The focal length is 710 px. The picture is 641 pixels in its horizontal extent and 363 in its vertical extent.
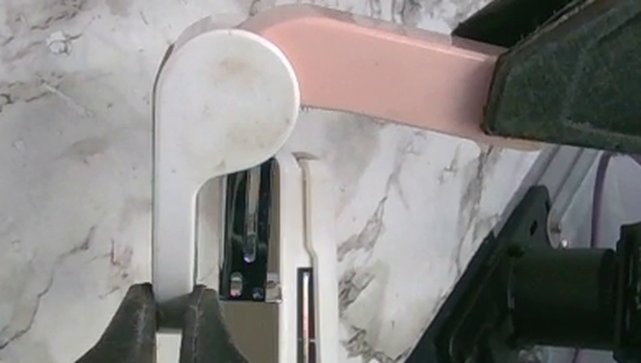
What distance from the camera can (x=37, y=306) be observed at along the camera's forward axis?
196 mm

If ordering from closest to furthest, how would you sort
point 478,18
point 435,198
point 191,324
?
point 191,324, point 478,18, point 435,198

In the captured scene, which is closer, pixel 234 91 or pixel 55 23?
pixel 234 91

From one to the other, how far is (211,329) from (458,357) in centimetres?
32.5

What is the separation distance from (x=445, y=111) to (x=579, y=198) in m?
0.534

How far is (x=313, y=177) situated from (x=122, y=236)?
0.078 m

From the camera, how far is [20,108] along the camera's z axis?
195mm

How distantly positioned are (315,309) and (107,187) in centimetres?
9.1

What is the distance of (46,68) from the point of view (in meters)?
0.204

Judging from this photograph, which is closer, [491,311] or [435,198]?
[435,198]

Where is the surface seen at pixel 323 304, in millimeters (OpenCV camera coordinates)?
(0, 46, 268)

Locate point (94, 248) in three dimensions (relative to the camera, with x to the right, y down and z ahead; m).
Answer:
(-0.070, 0.021, 0.215)

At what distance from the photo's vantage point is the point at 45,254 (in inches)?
7.84

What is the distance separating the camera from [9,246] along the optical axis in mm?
189

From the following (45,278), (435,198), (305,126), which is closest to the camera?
(45,278)

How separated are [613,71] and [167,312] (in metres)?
0.088

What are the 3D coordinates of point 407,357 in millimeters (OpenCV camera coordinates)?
(44, 92, 380)

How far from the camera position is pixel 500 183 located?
50.2 centimetres

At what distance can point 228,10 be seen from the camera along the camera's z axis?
276mm

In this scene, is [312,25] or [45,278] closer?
[312,25]

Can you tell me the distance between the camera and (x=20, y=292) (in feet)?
0.627

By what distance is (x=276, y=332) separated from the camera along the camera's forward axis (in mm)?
245

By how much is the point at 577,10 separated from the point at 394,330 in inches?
10.39
